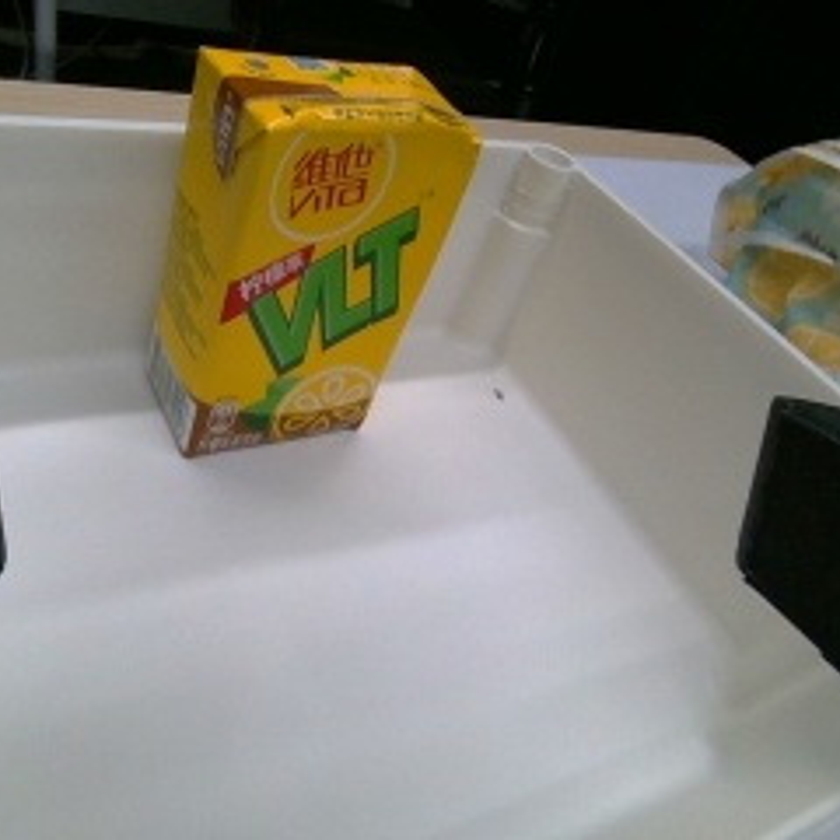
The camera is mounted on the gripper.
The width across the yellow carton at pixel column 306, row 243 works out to 72 mm.
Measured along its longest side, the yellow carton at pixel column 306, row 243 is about 109 mm.
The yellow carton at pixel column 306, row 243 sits 191 mm from the camera.
